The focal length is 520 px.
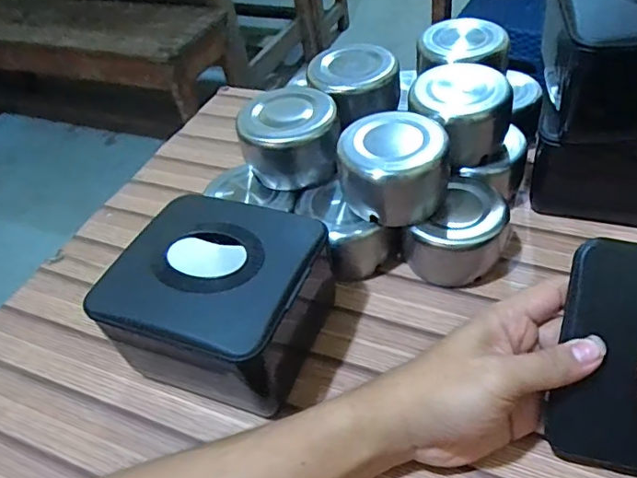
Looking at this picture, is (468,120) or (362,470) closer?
(362,470)

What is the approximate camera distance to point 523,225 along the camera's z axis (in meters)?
0.436

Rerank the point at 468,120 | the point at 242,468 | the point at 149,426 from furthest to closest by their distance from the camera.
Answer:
the point at 468,120, the point at 149,426, the point at 242,468

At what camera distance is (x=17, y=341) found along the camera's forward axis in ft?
1.396

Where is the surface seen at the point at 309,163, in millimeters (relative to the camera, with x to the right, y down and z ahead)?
(-6, -61, 424)

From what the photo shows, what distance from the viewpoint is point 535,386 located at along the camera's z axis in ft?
0.878

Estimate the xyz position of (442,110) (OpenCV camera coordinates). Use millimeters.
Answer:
(101, -104, 416)

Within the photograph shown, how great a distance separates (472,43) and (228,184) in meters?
0.251

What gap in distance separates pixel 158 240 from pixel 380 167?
165 millimetres

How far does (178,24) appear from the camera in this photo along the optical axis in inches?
68.79

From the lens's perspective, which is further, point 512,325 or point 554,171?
point 554,171

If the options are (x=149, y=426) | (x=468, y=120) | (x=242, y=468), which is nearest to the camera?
(x=242, y=468)

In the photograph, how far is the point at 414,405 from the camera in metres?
0.280

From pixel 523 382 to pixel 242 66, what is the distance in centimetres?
167.0

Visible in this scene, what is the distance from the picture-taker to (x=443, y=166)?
1.233 ft

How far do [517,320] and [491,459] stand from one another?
0.088 meters

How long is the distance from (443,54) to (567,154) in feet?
0.485

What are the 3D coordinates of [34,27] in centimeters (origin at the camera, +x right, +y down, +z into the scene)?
(-107.0, -80.2, 206.8)

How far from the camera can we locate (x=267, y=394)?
341 mm

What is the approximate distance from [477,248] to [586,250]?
9.9 cm

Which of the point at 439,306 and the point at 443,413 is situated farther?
the point at 439,306

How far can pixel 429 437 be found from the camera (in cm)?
28.3

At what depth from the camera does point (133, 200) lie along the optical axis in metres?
0.559
